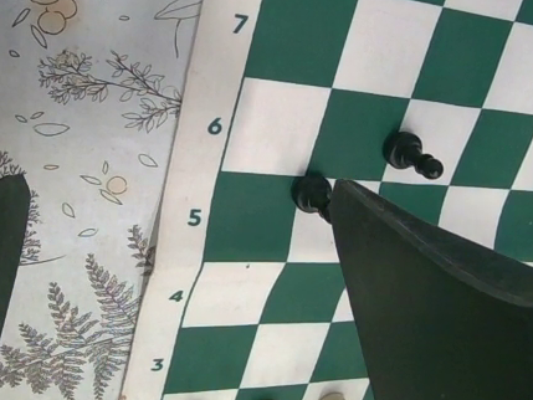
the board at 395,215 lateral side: right
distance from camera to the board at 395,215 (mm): 111
